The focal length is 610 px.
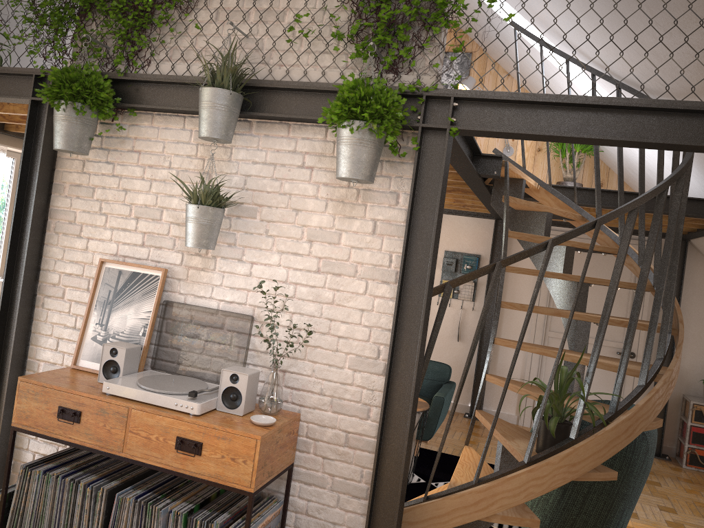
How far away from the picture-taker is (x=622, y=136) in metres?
2.52

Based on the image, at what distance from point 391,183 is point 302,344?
0.88 meters

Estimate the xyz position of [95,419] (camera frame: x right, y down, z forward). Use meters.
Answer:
(-1.14, 0.81, 2.71)

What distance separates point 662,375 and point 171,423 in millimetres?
2427

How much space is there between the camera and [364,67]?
2.92 meters

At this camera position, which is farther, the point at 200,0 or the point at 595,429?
the point at 200,0

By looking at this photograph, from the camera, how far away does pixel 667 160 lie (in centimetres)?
505

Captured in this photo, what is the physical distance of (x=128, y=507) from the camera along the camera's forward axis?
2656mm

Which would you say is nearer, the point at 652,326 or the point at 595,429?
the point at 595,429

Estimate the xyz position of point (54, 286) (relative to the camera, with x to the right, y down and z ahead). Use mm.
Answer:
(-1652, 268, 3384)

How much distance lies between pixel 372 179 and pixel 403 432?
114 centimetres

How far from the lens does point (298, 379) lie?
2.93 m

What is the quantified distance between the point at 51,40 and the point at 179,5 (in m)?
0.82

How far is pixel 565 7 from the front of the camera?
13.9 feet

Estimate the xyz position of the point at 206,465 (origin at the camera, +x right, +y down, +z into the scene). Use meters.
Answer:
(-0.61, 0.95, 2.53)

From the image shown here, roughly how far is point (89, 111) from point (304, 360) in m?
1.69

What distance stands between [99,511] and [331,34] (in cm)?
239

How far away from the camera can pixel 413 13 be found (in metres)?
2.75

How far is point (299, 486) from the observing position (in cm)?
289

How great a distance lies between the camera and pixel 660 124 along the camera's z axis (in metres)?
2.48

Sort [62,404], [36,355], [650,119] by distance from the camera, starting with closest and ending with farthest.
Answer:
[650,119], [62,404], [36,355]

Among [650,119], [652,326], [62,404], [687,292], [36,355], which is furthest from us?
[687,292]

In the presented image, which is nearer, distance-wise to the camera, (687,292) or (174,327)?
(174,327)
